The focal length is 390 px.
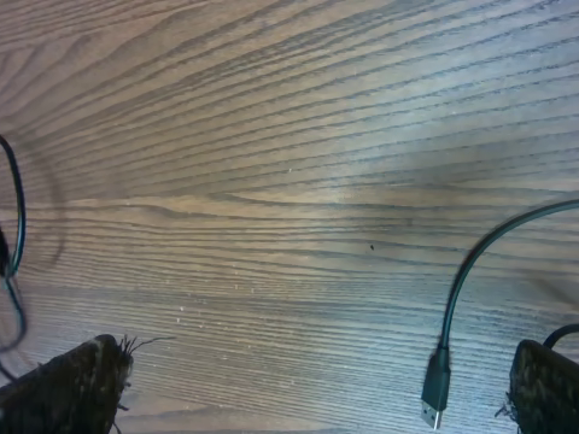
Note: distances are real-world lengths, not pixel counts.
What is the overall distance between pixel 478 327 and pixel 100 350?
0.198 metres

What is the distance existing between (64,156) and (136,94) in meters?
0.088

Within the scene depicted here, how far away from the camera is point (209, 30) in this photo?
25.0cm

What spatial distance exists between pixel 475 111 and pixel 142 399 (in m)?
0.332

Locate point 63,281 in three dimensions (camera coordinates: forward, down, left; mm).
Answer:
(348, 55, 191)

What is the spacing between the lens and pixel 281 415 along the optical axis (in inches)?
11.08

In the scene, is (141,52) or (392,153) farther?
(141,52)

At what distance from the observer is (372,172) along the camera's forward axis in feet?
0.732

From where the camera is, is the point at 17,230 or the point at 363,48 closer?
the point at 363,48

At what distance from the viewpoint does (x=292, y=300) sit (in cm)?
26.0

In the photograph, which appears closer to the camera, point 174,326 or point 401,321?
point 401,321

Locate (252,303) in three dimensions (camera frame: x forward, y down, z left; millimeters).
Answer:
(273, 59, 25)

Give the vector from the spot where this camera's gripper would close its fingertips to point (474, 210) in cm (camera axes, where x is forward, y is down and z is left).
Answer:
(10.9, -3.8, -9.2)

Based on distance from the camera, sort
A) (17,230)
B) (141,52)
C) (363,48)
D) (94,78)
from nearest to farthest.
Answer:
(363,48) < (141,52) < (94,78) < (17,230)

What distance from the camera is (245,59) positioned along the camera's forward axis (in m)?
0.243

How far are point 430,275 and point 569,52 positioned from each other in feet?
0.434

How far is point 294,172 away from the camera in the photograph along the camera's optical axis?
243 mm

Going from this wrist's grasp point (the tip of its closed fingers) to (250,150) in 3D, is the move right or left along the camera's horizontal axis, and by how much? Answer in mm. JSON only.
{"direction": "left", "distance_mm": 33}

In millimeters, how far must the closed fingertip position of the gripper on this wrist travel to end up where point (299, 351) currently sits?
180

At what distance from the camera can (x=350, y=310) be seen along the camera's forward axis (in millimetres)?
244

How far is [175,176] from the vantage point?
28.1 centimetres

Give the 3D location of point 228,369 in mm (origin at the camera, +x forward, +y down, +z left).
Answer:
(293, 112, 44)

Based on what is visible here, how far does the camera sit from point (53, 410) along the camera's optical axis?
73mm

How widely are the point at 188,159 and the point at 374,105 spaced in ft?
0.432

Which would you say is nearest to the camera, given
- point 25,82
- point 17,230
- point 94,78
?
point 94,78

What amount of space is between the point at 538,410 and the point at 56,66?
1.176 ft

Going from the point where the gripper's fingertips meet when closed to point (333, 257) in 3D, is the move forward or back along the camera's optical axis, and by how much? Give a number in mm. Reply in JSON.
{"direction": "forward", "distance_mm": 148}
